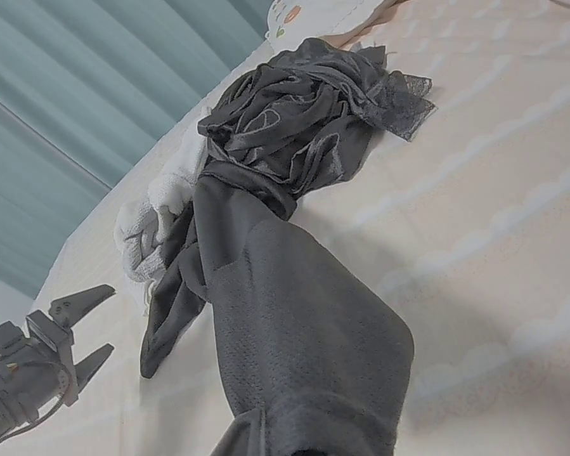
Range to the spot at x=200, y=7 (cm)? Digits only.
129
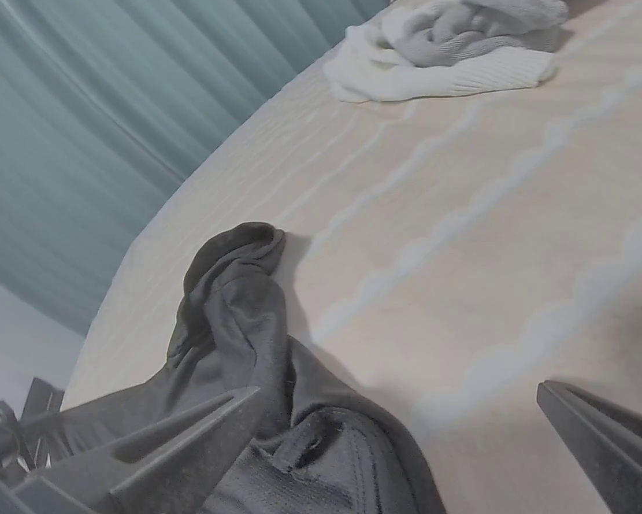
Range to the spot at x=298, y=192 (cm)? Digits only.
31
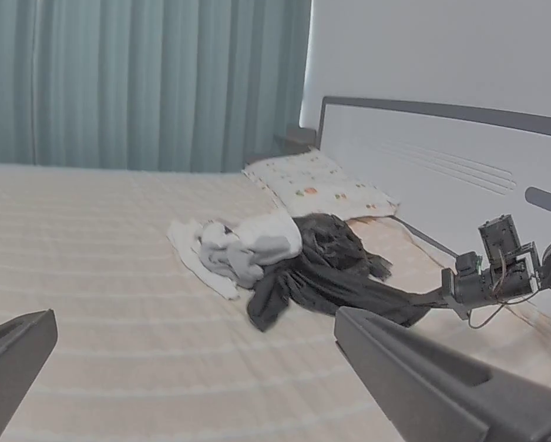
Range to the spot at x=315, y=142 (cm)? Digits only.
175
